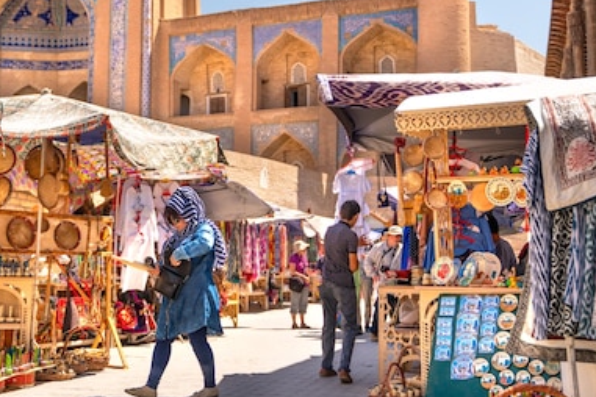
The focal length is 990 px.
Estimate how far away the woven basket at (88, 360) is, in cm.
791.0
